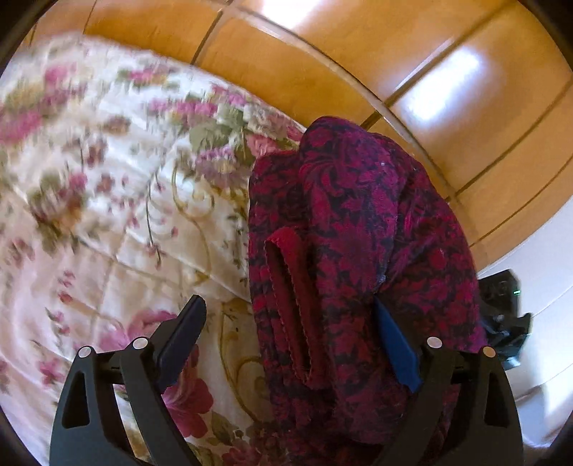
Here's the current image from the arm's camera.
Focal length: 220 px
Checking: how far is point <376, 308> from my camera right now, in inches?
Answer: 3.9
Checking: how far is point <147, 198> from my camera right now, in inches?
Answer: 5.5
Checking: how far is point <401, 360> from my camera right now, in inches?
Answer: 2.8
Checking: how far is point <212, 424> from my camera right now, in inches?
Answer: 3.3
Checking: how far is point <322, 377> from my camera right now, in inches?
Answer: 3.4
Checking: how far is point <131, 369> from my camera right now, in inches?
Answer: 2.0
